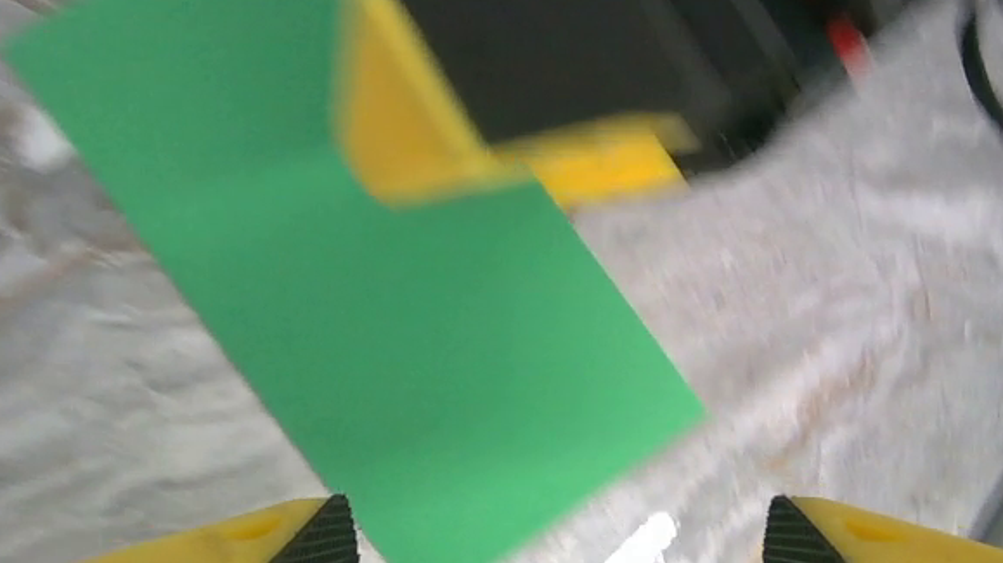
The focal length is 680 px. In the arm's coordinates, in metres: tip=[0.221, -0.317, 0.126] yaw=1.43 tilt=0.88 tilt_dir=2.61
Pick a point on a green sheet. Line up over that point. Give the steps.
Green sheet: pixel (451, 361)
Where the gripper would land: (396, 529)
Offset right in the image ≈ 0.006 m
Offset up in the image ≈ 0.043 m
Image right, in the arm's axes = (cos(yaw), sin(yaw)) = (cos(1.43), sin(1.43)) = (0.140, 0.990)
Image up, in the arm's axes = (-sin(yaw), cos(yaw)) = (-0.990, 0.140)
Move = offset right × image right + offset up × image up = 0.006 × (0.140, 0.990) + 0.043 × (-0.990, 0.140) = (-0.042, 0.012) m
Target = tip + move = (0.221, -0.317) + (-0.042, 0.012) = (0.179, -0.305) m
Length of the move = √((-0.042)² + 0.012²) = 0.044 m
Lined up already (within 0.02 m)? 0.044 ≥ 0.02, so no
